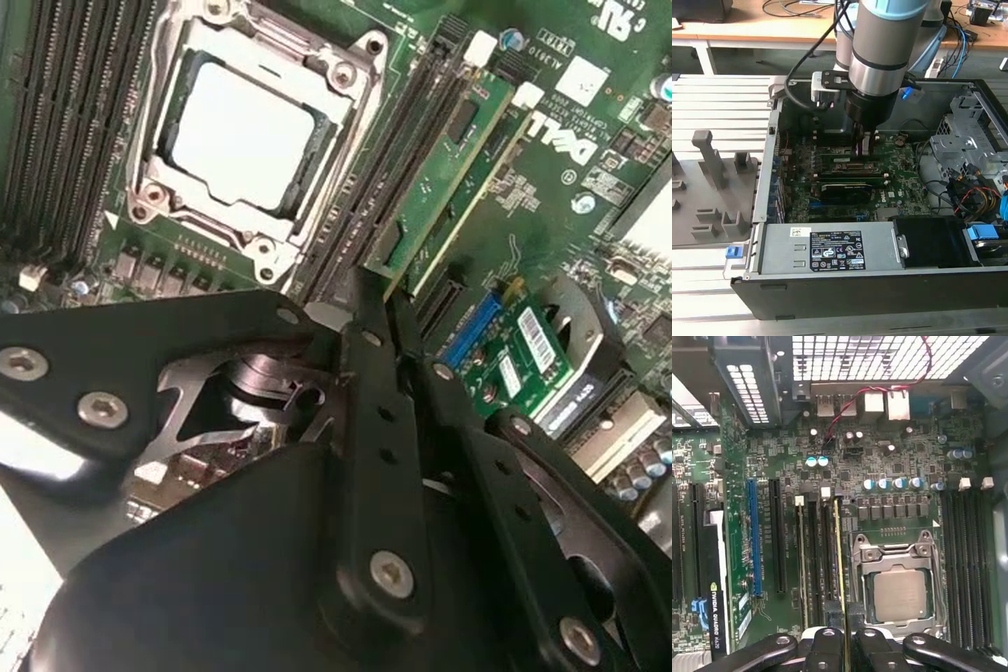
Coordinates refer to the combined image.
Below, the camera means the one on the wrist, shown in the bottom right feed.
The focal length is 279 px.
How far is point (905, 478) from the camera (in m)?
0.237
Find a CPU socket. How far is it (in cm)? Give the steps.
Location: (899, 588)
Edge pixels: (894, 544), (901, 637)
Size in pixels = √((901 - 894)² + (637 - 544)²) = 93 px
Real size ≈ 7.7 cm
Distance = focal length × real size / size in pixels = 279 × 7.7 / 93 = 23.1 cm
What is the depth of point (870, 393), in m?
0.207
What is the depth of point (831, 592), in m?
0.225
